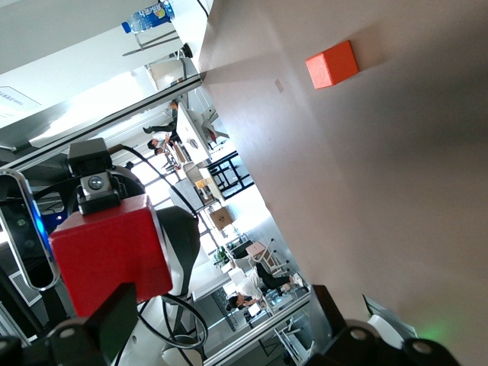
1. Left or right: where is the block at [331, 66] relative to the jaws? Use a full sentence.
For alignment with the block at [331, 66], the direction of travel is right.
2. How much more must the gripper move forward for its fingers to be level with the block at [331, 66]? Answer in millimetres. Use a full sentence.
The forward distance from the fingertips along the gripper's pointing direction to the block at [331, 66] is 273 mm.
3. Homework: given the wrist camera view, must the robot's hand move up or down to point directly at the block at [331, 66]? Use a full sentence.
For pointing at the block at [331, 66], the required shift in the wrist image is up.
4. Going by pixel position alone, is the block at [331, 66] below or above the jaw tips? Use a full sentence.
The block at [331, 66] appears above the jaw tips in the photo.
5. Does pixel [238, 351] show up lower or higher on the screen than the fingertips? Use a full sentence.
In the photo, pixel [238, 351] appears lower than the fingertips.
